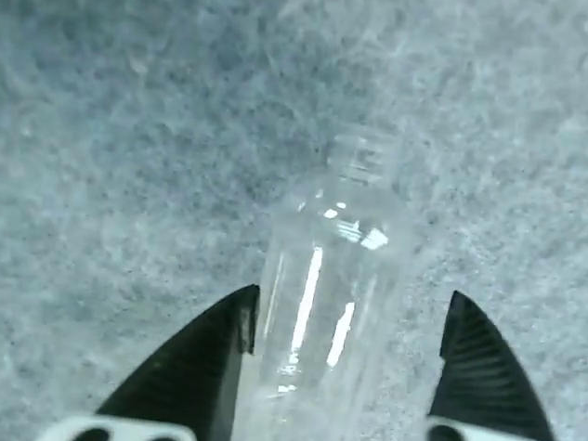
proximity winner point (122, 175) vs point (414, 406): point (122, 175)
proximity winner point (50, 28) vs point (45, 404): point (50, 28)
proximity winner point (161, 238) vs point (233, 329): point (233, 329)
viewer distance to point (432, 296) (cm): 15.5
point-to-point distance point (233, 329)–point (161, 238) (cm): 5.1
